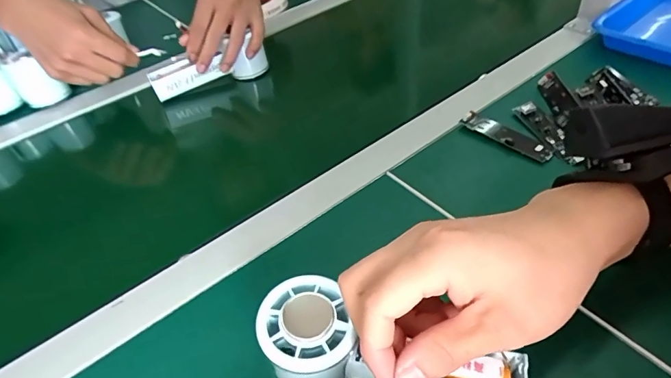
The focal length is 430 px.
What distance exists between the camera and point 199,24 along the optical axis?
51.1cm

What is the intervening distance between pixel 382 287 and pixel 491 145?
0.862 ft

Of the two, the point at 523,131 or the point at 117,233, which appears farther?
the point at 117,233

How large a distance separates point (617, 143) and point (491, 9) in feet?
5.013

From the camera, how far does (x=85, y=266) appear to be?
1263mm

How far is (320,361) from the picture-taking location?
0.738 feet

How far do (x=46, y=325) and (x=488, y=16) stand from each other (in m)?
1.816

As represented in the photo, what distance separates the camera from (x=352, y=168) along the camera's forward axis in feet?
1.382

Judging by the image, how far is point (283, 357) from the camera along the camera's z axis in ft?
0.745

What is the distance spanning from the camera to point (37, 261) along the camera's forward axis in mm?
1198

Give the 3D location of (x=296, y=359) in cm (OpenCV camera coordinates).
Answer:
(-2.0, 9.0, 22.6)

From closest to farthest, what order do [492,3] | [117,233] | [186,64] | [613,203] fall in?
[613,203]
[186,64]
[117,233]
[492,3]

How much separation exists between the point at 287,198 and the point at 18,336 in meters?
1.348

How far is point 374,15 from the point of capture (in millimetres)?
827

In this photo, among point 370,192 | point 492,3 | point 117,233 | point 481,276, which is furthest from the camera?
point 492,3

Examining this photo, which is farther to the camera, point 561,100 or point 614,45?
point 614,45

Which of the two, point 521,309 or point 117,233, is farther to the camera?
point 117,233

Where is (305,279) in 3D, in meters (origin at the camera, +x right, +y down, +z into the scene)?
(-0.018, 0.055, 0.261)

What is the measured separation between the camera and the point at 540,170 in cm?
39.7

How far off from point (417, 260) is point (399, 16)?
0.799 metres

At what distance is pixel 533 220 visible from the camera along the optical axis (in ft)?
0.744

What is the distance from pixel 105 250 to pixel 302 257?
109.2 cm

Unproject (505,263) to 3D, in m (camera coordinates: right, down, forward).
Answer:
(0.080, 0.035, 0.201)
